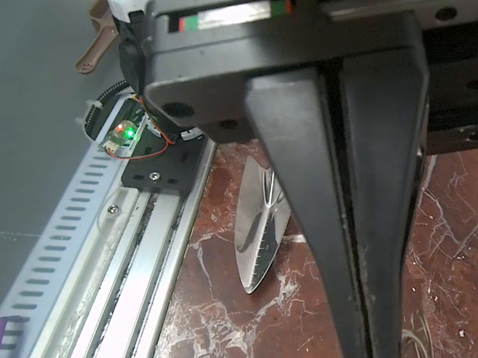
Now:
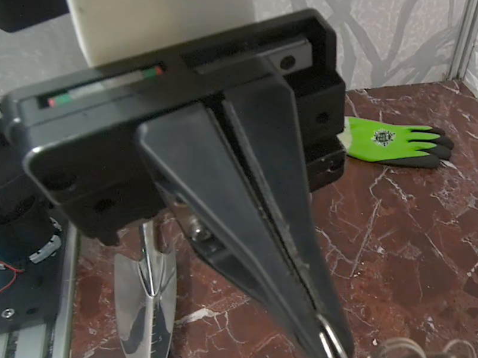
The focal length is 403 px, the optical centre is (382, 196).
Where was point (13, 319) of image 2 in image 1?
[157, 182]
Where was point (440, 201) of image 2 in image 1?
out of view
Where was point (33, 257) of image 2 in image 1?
[183, 134]
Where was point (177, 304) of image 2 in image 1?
[288, 220]
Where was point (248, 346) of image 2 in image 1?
hidden
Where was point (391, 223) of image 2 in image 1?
out of view
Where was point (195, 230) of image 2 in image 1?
moved
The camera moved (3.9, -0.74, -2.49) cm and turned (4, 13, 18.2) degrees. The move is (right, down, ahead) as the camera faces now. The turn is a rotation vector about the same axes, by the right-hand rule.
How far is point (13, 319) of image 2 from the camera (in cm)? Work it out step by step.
In image 1: (157, 182)
Lens distortion: small, but non-square pixels can throw off triangulation
Depth by eye ≈ 39.9 cm
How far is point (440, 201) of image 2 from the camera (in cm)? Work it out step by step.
In image 1: out of view, so can't triangulate
Depth by eye ≈ 62.0 cm
